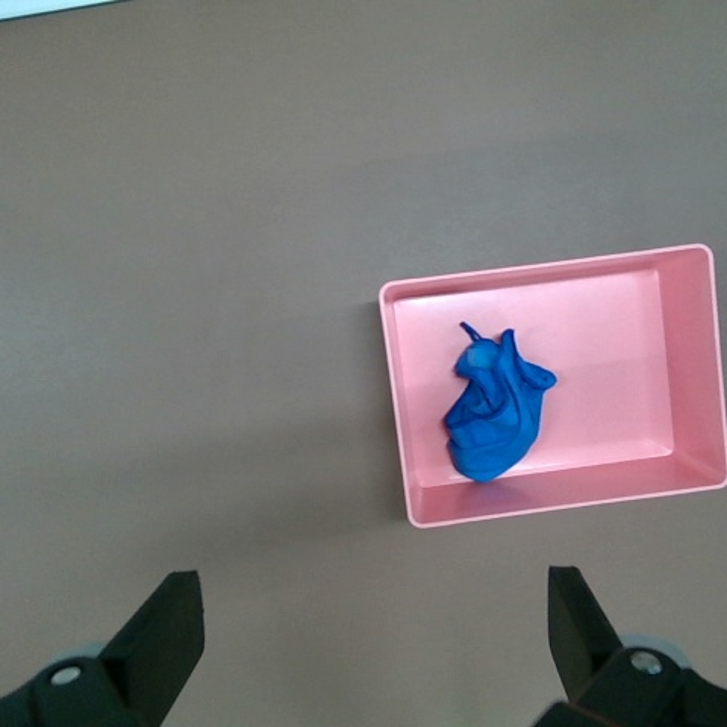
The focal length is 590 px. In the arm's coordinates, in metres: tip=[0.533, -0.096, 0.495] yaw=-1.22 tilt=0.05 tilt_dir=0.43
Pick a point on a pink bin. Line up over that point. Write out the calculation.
Pink bin: at (399, 424)
Going straight down, the gripper lands at: (401, 394)
Gap right in the image ≈ -0.002 m
Gap up in the image ≈ -0.024 m
Image right, in the arm's axes = (cos(yaw), sin(yaw)) = (cos(-1.22), sin(-1.22)) = (0.344, -0.939)
Image up, in the arm's axes = (-sin(yaw), cos(yaw)) = (0.939, 0.344)
Move = gap right * image right + gap up * image up = -0.002 * (0.344, -0.939) + (-0.024) * (0.939, 0.344) = (-0.023, -0.006) m
Goal = tip + move = (0.533, -0.096) + (-0.023, -0.006) = (0.510, -0.102) m
Length of the move = sqrt((-0.023)^2 + (-0.006)^2) = 0.024 m
Already lined up (within 0.02 m)? 0.024 >= 0.02, so no
